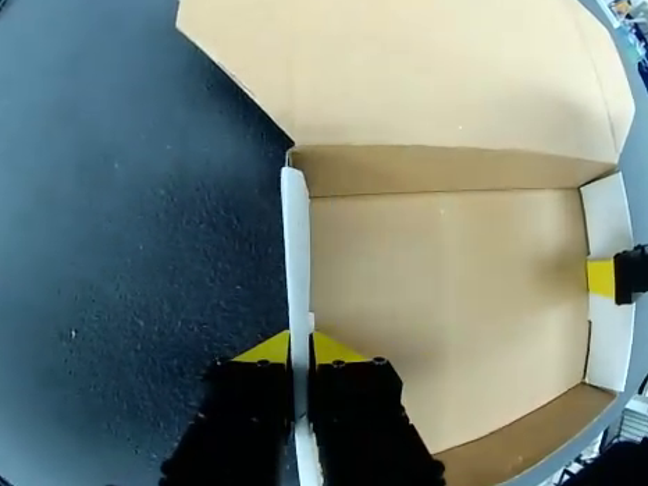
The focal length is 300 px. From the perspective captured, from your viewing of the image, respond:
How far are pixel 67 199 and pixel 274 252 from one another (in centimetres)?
10.8

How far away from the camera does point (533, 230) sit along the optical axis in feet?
0.421

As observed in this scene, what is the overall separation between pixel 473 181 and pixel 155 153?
0.141 metres

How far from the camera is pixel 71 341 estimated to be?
97mm

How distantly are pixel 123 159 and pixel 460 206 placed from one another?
0.155 metres

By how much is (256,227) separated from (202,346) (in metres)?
0.054

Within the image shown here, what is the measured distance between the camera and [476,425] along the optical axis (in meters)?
0.118

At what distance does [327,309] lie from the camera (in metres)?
0.113

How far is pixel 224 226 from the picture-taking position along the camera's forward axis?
11.1 centimetres

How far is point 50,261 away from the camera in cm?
9.8

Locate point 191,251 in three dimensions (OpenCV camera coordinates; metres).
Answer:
(-0.053, 0.004, 0.109)

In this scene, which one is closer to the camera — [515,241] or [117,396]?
[117,396]

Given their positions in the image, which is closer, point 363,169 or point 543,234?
point 363,169

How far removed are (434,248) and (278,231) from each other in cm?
6.6

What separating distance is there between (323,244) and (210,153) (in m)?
0.060

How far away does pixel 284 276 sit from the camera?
113 millimetres

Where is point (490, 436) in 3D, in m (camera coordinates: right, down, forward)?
(0.094, 0.108, 0.117)

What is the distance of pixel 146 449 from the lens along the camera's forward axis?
0.323ft

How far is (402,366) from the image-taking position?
115 millimetres

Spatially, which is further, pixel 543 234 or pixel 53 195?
pixel 543 234

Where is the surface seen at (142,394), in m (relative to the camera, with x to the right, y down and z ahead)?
(-0.080, 0.071, 0.101)
